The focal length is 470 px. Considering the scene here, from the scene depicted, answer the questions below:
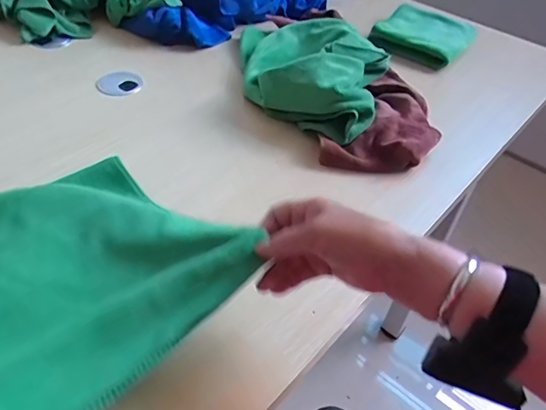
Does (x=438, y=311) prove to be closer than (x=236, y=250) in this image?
Yes

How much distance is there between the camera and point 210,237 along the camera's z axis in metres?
0.409

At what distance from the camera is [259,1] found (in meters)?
0.912

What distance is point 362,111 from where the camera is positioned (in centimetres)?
63.9

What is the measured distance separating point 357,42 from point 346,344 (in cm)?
71.8

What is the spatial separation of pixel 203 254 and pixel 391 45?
0.671 meters

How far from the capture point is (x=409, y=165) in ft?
2.072

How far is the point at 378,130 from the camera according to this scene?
0.644 meters

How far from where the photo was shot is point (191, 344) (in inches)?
17.84

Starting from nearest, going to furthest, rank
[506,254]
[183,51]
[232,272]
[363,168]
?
[232,272], [363,168], [183,51], [506,254]

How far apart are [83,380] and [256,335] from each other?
0.540ft

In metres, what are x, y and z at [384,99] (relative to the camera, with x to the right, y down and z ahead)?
(0.166, -0.158, 0.708)

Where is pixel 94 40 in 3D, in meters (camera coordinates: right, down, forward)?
(-0.317, -0.292, 0.842)

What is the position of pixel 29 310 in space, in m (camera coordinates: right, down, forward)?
(-0.200, 0.087, 0.389)

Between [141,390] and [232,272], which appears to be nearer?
[232,272]

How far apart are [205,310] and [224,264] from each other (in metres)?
0.039

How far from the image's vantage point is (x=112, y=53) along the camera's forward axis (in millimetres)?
830

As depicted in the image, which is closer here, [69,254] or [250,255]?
[250,255]

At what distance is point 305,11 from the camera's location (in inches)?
37.25

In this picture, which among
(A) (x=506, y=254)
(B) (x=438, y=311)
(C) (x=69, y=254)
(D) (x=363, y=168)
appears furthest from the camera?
(A) (x=506, y=254)

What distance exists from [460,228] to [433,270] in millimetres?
1596

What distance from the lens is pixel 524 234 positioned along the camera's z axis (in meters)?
1.756

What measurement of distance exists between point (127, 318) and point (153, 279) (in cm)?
3.8
